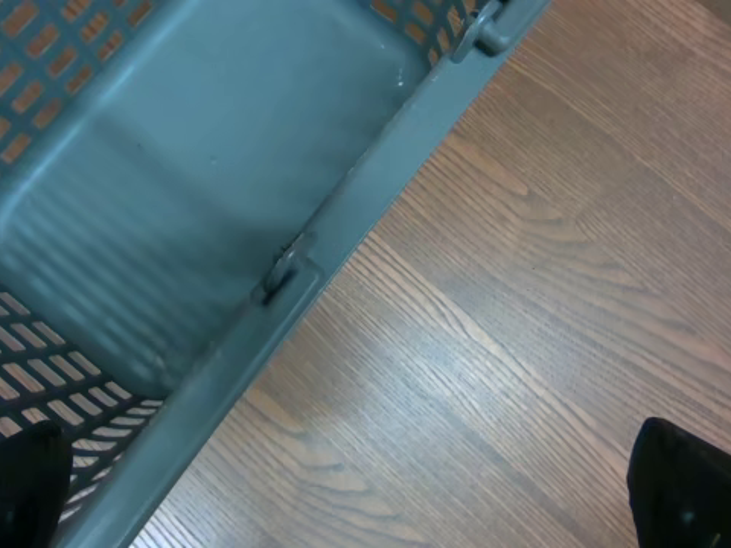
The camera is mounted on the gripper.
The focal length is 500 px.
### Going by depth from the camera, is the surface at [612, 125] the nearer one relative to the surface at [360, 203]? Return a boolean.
False

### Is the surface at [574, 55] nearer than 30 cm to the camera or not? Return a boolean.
False

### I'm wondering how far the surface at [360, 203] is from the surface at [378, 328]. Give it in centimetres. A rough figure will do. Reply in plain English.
approx 28 cm

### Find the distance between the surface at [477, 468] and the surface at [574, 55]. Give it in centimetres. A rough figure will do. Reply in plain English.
About 38 cm apart.

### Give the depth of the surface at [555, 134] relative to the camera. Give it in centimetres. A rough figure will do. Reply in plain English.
About 46 cm from the camera.

